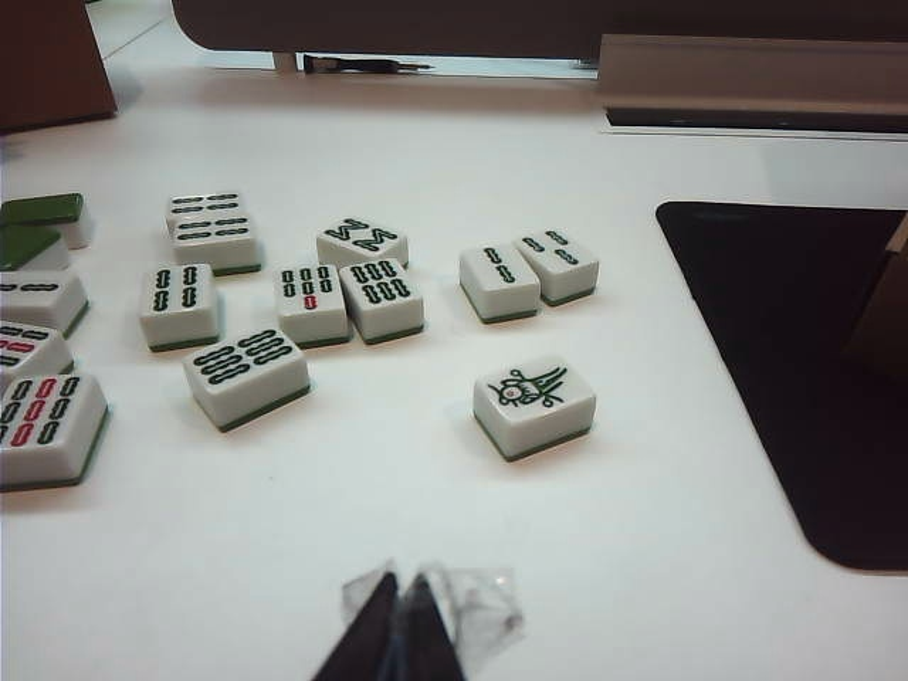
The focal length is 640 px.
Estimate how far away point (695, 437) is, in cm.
28.1
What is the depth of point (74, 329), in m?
0.329
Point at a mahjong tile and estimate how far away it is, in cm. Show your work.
Pixel: (250, 375)
Edges: (195, 398), (303, 351)
Size in the image = sqrt((303 - 195)^2 + (398 - 351)^2) = 118 px
Physical size ≈ 4.8 cm
Distance from the camera = focal length * physical size / size in the image = 640 * 4.8 / 118 = 26.0 cm
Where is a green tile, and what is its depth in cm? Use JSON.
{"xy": [61, 209], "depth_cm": 38.5}
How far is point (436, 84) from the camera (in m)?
0.667
